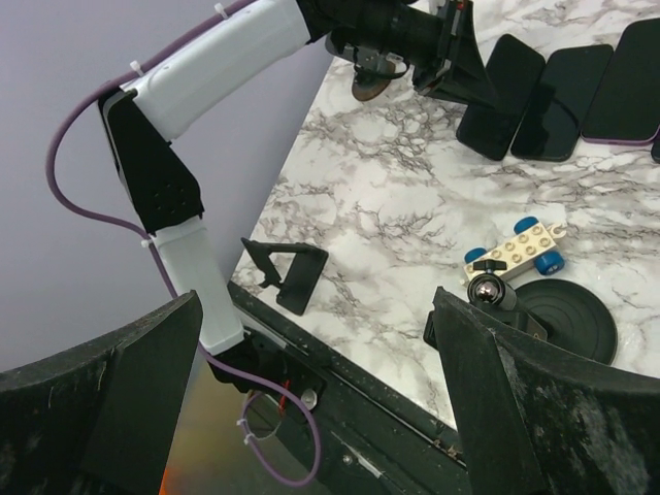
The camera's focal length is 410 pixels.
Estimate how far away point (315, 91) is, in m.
0.897
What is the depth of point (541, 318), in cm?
40.0
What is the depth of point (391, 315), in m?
0.541
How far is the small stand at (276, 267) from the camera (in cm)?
65.6
